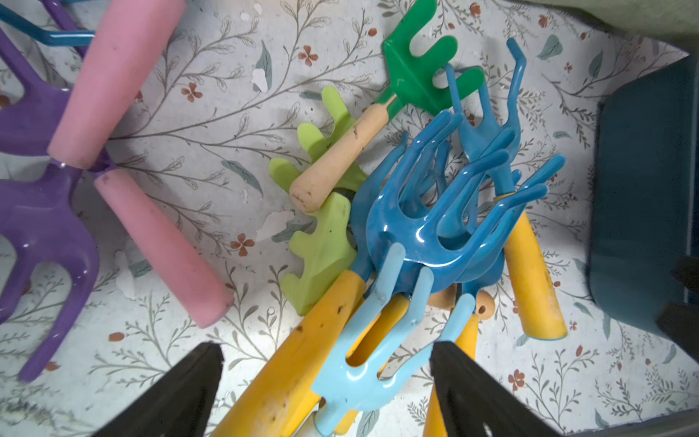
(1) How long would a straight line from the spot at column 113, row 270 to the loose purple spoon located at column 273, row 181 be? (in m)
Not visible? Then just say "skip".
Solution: skip
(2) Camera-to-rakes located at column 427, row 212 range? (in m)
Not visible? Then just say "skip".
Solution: approximately 0.154 m
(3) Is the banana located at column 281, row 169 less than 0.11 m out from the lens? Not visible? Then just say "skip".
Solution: skip
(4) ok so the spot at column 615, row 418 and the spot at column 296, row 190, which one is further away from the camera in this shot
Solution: the spot at column 615, row 418
